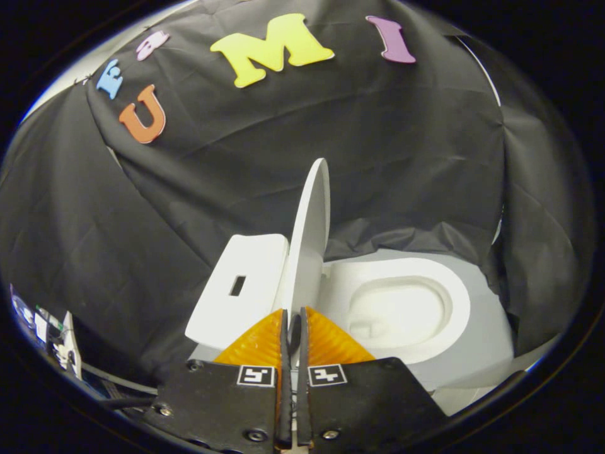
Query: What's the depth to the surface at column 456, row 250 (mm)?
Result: 855 millimeters
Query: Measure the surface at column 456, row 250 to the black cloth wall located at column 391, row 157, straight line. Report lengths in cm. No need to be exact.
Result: 66 centimeters
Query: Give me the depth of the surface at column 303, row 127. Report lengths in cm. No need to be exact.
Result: 70 centimeters
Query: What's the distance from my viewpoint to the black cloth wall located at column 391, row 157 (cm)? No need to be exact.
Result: 77 centimeters
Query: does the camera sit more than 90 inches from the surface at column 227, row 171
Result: nope
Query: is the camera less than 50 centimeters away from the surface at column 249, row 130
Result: nope
